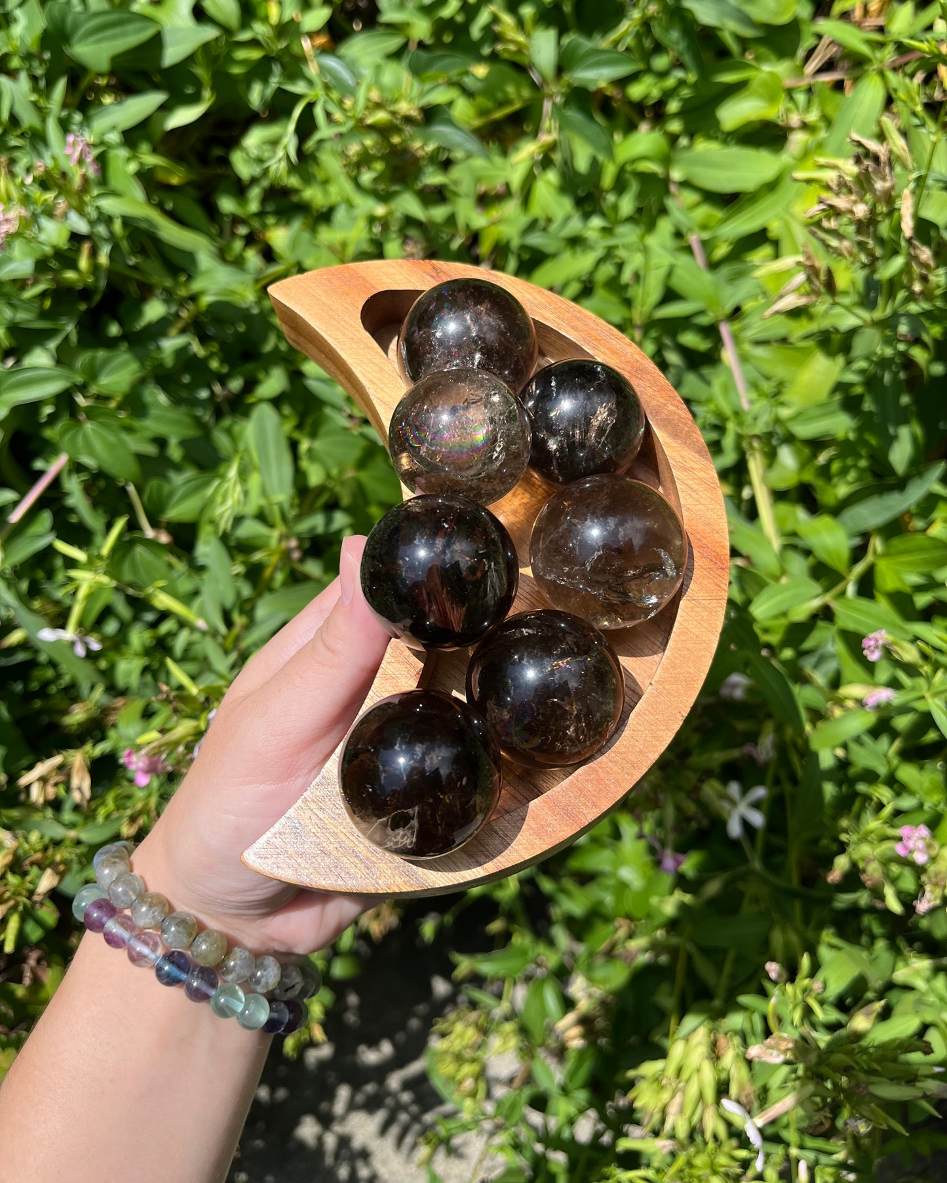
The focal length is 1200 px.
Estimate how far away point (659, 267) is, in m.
0.39
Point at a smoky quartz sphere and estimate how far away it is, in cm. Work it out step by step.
Location: (419, 774)
Endpoints: (409, 857), (428, 690)
Apparent size = sqrt((428 - 409)^2 + (857 - 690)^2) = 168 px
Real size: about 3.9 cm
Depth = focal length * real size / apparent size = 1200 * 3.9 / 168 = 27.9 cm
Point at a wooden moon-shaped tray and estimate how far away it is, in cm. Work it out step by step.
Location: (647, 652)
Endpoints: (504, 874), (509, 278)
Apparent size = sqrt((509 - 504)^2 + (874 - 278)^2) = 596 px
Real size: about 15.2 cm
Depth = focal length * real size / apparent size = 1200 * 15.2 / 596 = 30.6 cm
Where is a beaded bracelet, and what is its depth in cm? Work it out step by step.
Location: (205, 946)
Endpoints: (86, 885), (302, 1020)
Apparent size = sqrt((302 - 86)^2 + (1020 - 885)^2) = 255 px
Real size: about 7.4 cm
Depth = focal length * real size / apparent size = 1200 * 7.4 / 255 = 34.8 cm
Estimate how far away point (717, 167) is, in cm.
39.4
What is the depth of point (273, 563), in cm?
40.7
